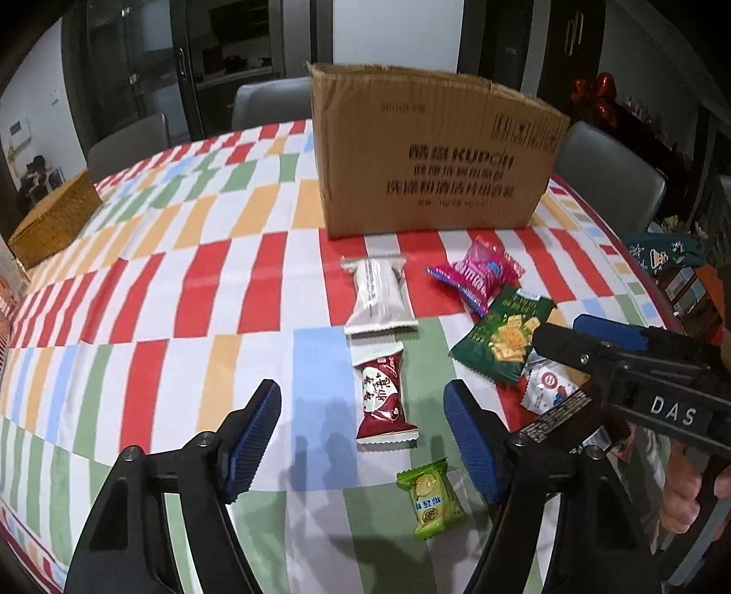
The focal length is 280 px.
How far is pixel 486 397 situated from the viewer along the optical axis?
0.551ft

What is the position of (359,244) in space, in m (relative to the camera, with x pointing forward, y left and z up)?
(0.253, 0.003, 0.061)

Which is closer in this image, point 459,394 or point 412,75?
point 459,394

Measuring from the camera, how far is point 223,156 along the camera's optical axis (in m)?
0.412

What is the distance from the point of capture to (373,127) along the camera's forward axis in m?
0.171

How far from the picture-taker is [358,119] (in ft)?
0.537

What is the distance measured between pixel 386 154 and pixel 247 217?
0.568 ft

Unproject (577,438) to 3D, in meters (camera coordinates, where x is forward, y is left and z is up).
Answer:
(0.123, -0.134, -0.080)

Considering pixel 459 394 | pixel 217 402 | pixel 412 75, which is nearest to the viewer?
pixel 459 394

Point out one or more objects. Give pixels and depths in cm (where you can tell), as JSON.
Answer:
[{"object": "white wall", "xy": [397, 32]}, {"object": "table", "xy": [151, 292], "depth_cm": 21.7}]

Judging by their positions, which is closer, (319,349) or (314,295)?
(319,349)

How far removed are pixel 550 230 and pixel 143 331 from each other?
1.503 ft

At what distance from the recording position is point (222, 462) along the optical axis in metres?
0.065

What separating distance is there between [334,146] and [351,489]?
0.224 metres

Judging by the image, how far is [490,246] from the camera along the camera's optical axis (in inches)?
8.73

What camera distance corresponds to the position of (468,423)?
0.087 meters

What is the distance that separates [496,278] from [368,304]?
0.341ft

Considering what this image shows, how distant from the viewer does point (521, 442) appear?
2.76 inches
